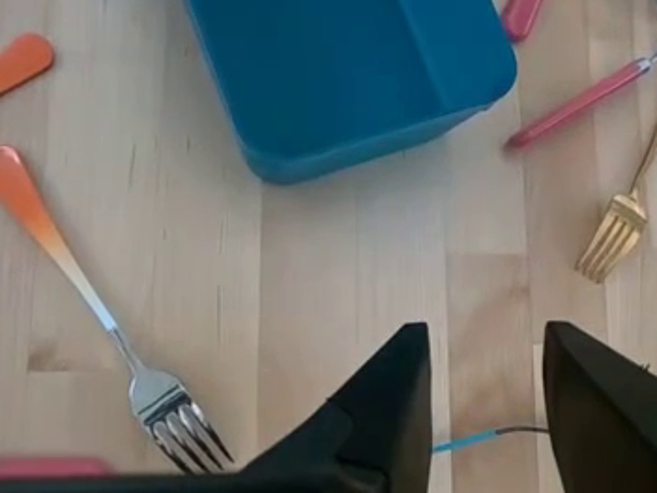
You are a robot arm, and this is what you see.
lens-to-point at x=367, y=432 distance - 6.8 cm.
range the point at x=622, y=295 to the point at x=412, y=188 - 13.4 cm.
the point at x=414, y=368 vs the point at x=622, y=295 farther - The point at x=622, y=295.
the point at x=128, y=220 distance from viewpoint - 29.2 cm.
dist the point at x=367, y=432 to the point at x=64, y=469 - 23.9 cm.
